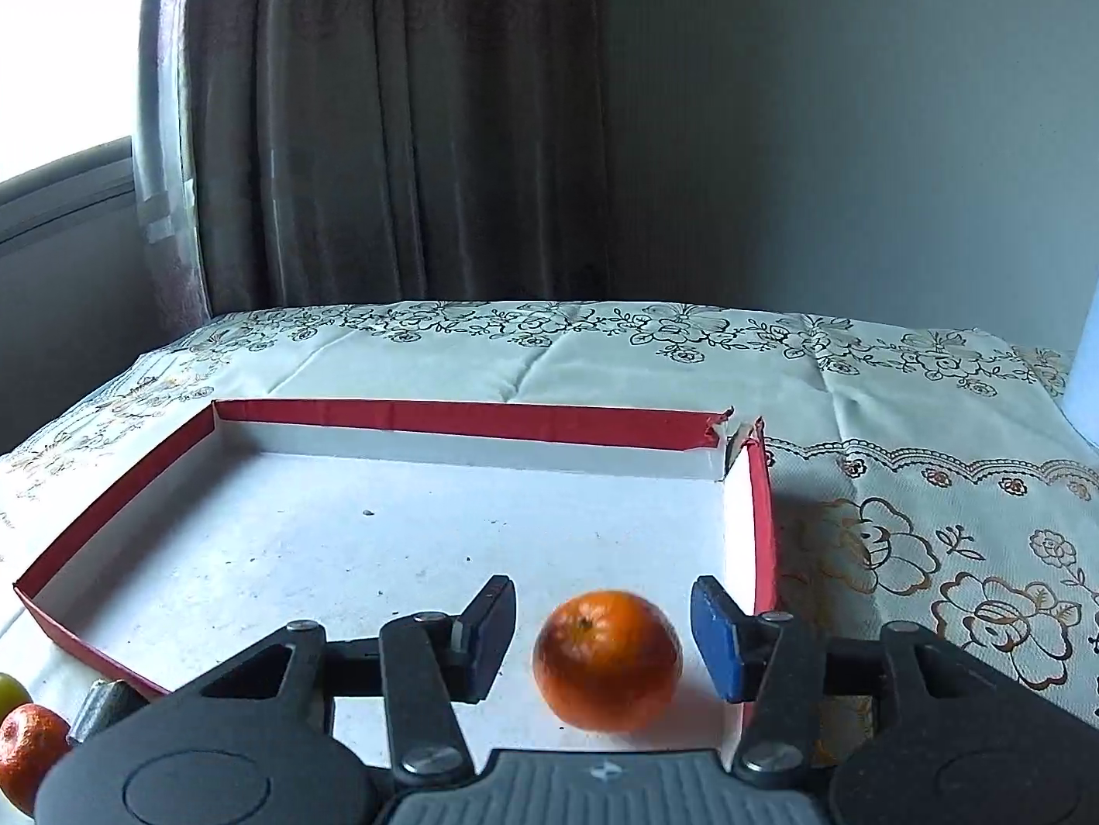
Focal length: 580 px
How far is the orange at x=607, y=659 from me, looking through this camera? Answer in a sentence. I'd estimate 0.13 m.
narrower than 0.02 m, the orange at x=607, y=659? nope
